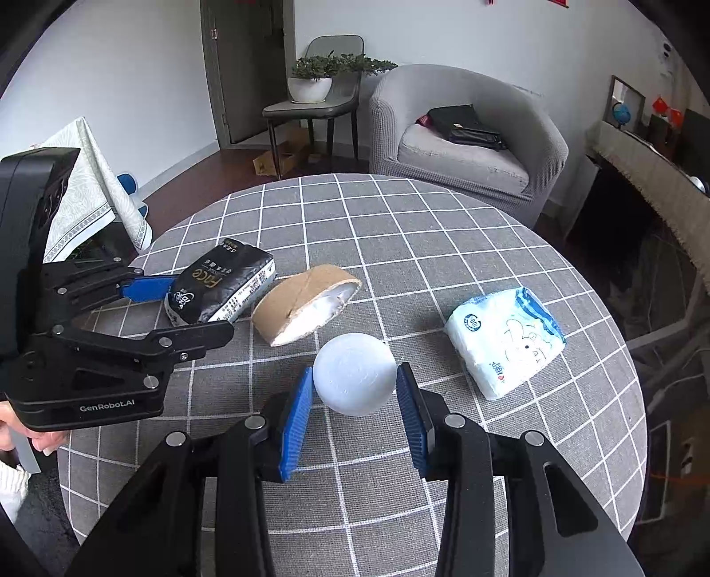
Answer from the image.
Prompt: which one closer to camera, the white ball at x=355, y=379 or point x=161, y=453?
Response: Going with point x=161, y=453.

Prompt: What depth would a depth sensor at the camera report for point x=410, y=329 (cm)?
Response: Point x=410, y=329 sits about 16.3 centimetres away.

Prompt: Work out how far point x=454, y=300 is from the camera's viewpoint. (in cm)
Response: Approximately 17.8 centimetres.

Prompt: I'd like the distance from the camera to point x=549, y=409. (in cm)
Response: Maybe 12.4 centimetres.

